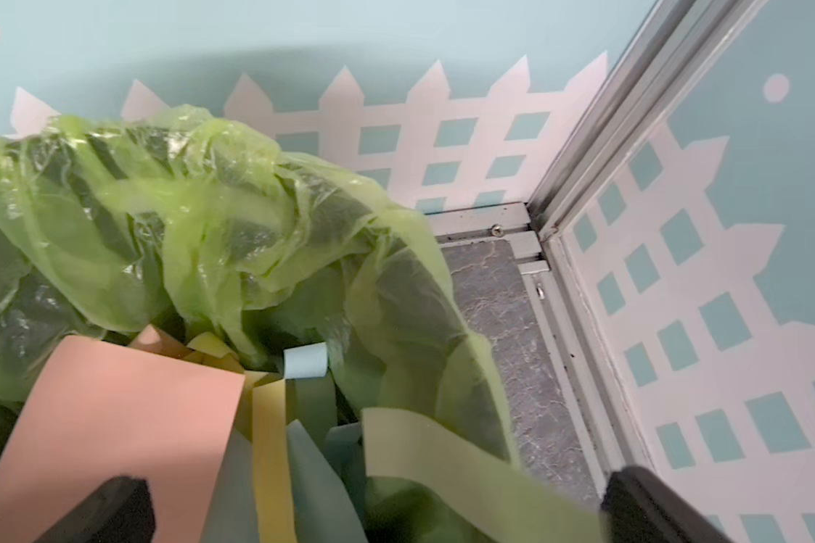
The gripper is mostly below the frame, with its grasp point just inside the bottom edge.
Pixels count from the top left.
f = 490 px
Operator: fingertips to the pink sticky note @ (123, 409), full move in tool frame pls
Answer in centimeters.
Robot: Left by 9.9 cm / down by 5.2 cm / forward by 7.6 cm.
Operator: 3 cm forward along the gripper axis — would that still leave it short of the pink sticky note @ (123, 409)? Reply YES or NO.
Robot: YES.
